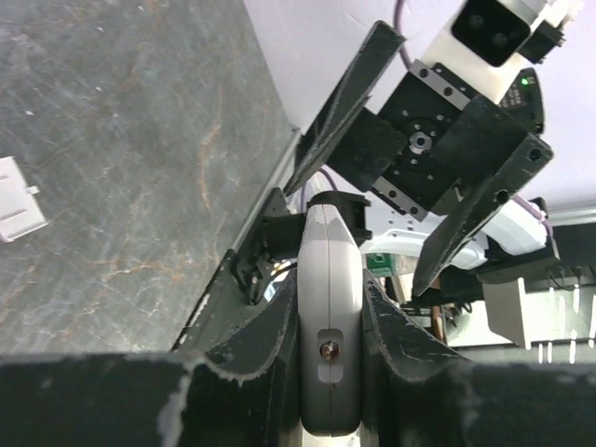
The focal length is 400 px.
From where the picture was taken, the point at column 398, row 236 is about 52.1 cm away.
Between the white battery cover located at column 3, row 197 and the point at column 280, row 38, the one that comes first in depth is the white battery cover located at column 3, row 197.
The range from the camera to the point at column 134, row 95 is 39.4 cm.
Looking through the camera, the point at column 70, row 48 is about 33.6 cm away.
